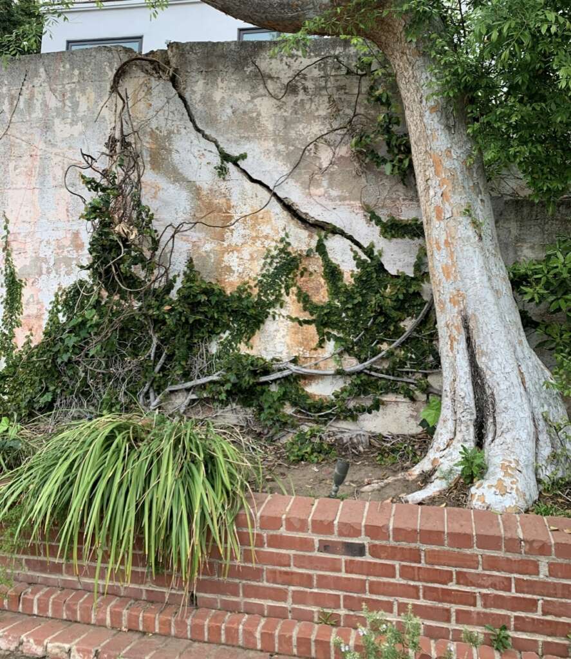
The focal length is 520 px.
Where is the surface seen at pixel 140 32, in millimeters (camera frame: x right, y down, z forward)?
(-2980, -6085, 10648)

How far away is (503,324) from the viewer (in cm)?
294

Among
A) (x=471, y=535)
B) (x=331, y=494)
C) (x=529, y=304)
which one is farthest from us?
(x=529, y=304)

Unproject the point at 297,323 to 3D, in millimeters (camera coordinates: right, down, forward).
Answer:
(92, -46, 3916)

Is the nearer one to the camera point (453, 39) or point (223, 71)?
point (453, 39)

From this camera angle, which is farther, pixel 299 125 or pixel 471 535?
pixel 299 125

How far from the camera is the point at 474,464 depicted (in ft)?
8.87

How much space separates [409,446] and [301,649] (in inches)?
61.0

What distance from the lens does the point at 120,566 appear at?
257cm

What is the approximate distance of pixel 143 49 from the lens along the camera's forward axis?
10.5 meters

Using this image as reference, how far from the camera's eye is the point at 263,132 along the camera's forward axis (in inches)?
158

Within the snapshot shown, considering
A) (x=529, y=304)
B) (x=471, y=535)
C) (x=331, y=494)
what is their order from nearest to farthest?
(x=471, y=535)
(x=331, y=494)
(x=529, y=304)

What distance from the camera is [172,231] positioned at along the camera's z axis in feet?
13.4

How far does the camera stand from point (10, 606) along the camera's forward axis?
2.72 metres

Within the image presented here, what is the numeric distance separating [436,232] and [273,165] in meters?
1.50

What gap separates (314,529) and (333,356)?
64.1 inches

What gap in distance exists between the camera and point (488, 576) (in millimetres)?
2223

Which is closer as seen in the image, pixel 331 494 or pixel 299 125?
pixel 331 494

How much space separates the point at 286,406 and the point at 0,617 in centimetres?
211

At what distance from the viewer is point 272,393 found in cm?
386

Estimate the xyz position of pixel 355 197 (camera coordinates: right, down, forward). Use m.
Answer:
(0.52, -0.99, 3.88)

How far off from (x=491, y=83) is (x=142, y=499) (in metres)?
2.93

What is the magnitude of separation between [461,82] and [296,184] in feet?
4.63
